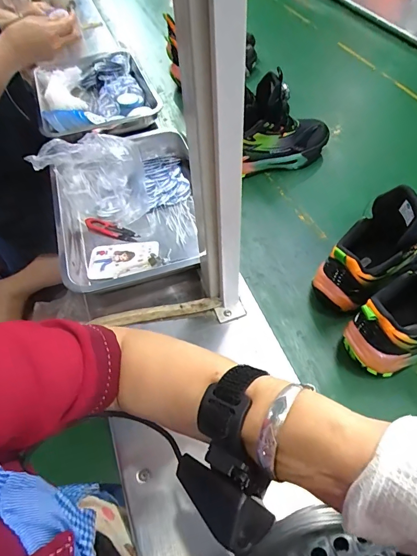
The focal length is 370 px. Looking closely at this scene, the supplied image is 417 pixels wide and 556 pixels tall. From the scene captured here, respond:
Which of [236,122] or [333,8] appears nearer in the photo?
[236,122]

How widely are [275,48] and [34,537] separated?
1.43m

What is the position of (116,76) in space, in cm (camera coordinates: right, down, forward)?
(-22.5, -49.3, 91.8)

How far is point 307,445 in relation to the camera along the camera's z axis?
19.2cm

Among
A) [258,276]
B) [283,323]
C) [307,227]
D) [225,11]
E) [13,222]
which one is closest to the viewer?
[225,11]

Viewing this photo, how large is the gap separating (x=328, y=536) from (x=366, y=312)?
0.24 meters

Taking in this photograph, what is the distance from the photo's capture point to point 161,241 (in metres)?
0.64

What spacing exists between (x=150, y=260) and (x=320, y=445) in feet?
1.40

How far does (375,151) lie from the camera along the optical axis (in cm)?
109.0

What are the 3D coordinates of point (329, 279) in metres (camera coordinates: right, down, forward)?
(0.174, 0.001, 0.538)

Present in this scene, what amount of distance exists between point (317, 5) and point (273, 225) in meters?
0.97

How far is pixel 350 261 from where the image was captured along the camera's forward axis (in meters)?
0.48

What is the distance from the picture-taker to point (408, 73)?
1116 millimetres

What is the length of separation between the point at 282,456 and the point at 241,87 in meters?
0.27

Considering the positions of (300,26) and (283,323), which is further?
(300,26)

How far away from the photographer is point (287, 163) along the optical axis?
2.497 feet

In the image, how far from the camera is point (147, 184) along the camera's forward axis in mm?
688

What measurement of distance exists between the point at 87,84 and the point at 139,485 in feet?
2.94

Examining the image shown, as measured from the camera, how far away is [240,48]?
274 mm

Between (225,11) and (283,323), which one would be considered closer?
(225,11)

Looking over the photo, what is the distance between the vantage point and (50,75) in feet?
2.96

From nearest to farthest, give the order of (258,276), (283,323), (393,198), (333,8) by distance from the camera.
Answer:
(393,198) → (283,323) → (258,276) → (333,8)

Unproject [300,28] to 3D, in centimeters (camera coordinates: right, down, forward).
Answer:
(30.8, -83.3, 124.5)
